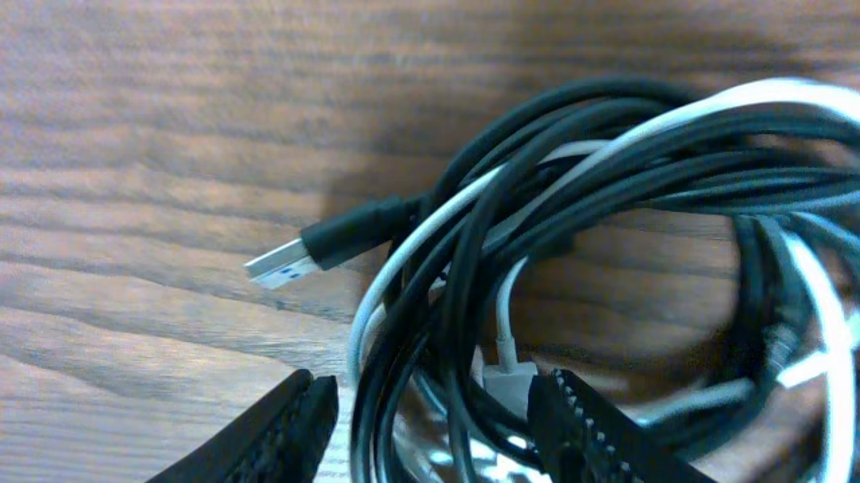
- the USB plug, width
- 11 millimetres
